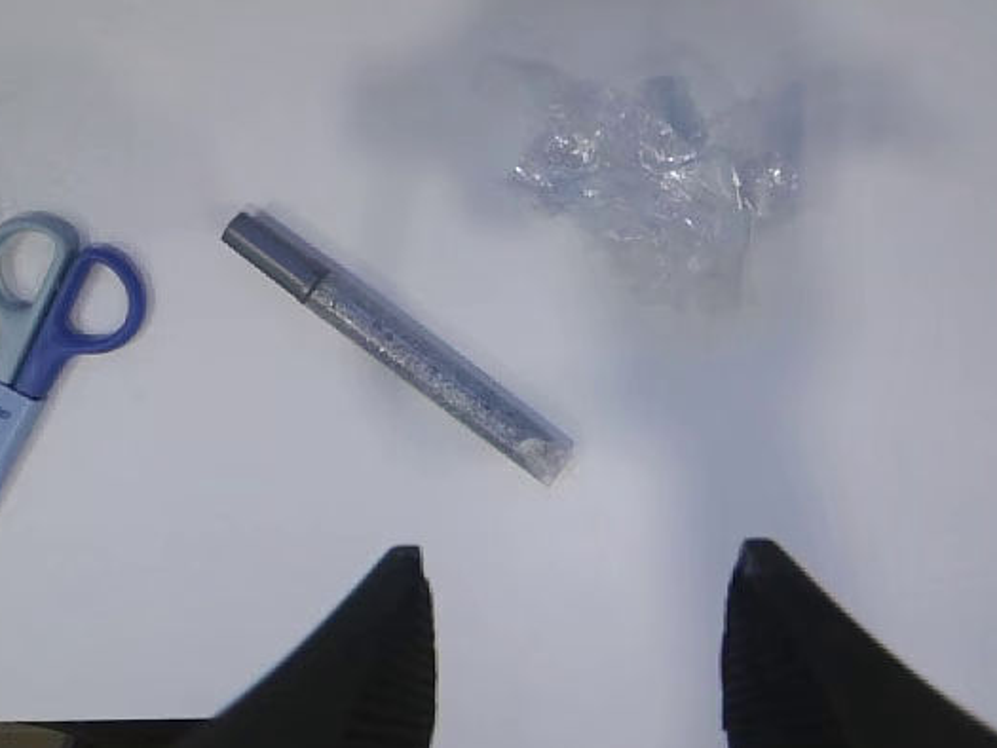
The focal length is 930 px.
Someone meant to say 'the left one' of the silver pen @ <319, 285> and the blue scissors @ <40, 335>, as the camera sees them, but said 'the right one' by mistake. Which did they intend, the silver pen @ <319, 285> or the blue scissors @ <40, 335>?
the blue scissors

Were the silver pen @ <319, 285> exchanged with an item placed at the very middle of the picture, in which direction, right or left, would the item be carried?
left

